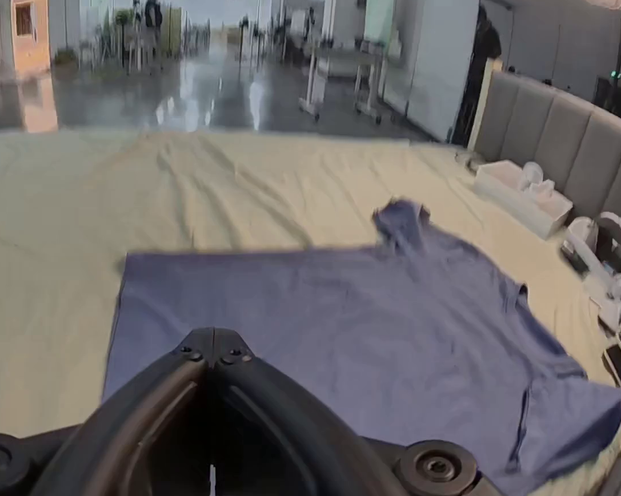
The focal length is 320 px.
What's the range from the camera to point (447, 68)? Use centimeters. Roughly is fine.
272 cm.
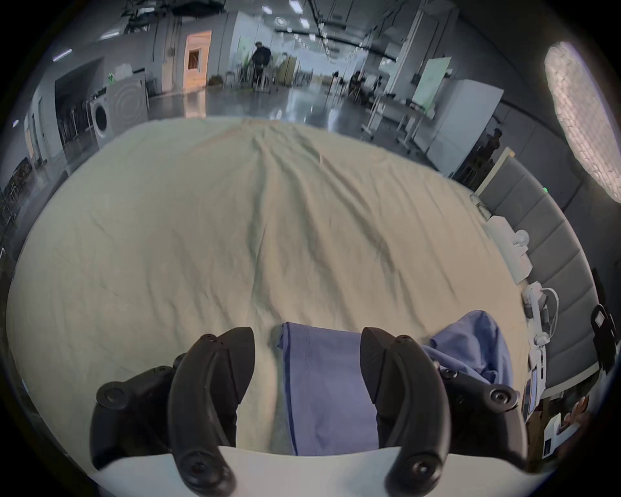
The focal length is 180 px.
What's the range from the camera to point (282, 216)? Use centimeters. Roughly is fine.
29 cm.
